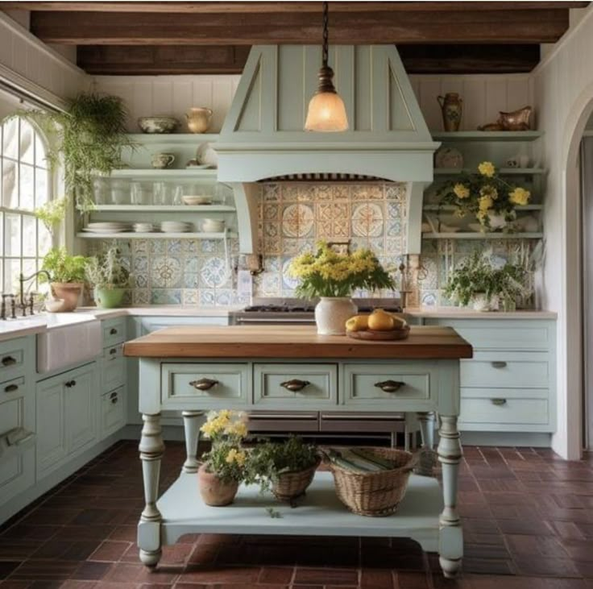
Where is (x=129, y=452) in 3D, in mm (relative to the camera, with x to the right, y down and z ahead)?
(-1170, 1106, 4922)

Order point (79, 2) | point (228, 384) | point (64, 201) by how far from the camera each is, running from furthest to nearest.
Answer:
point (64, 201)
point (79, 2)
point (228, 384)

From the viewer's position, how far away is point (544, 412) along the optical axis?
497 centimetres

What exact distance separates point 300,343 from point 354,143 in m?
2.54

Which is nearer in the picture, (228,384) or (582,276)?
(228,384)

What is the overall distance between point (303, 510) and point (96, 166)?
340 centimetres

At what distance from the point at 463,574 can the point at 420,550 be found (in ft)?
0.94

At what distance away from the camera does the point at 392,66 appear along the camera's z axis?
5.09m

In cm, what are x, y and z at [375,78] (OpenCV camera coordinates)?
(57, -156, 508)

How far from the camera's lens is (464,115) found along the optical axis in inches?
224

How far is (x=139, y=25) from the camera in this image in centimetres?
493

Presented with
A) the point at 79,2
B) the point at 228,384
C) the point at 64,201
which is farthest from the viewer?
the point at 64,201

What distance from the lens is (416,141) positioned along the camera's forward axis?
4.99 m

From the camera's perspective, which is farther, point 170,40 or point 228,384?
point 170,40

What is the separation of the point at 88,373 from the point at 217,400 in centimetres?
186

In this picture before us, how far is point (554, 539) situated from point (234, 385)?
170cm

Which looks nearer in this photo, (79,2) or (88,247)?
(79,2)

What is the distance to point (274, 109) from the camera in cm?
510

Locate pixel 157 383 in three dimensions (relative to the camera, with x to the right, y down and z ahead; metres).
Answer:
(-0.58, 0.37, 2.93)

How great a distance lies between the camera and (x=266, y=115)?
16.7ft

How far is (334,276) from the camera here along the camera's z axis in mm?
3135

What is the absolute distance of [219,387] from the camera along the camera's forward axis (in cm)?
292

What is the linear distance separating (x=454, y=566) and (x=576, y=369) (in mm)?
2361
